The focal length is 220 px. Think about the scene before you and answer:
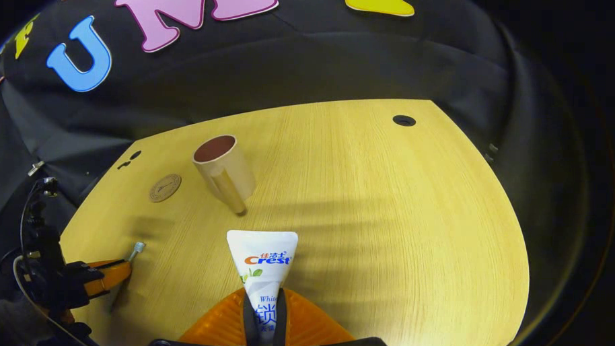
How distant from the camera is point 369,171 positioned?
0.355 meters

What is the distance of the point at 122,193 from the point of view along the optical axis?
448 millimetres

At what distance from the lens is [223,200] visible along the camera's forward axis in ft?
1.125

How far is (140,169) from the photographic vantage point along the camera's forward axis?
1.730 feet

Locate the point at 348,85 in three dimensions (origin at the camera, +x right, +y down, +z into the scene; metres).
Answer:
(0.120, -0.267, 0.542)

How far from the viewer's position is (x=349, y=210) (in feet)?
0.978

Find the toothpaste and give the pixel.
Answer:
(262,269)

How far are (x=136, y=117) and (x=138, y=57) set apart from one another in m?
0.297

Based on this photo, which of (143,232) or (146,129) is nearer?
(143,232)

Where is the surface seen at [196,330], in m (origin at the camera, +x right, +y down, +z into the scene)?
(-0.046, 0.081, 0.063)

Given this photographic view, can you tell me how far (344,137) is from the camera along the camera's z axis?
446 millimetres

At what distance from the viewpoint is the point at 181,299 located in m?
0.209

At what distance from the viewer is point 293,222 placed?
0.971 feet

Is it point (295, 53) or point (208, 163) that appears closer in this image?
point (208, 163)

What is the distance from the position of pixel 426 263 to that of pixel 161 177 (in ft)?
1.912

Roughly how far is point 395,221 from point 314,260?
0.124 metres

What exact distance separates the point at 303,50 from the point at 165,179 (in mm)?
496

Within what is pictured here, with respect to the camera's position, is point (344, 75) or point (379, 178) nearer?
point (379, 178)
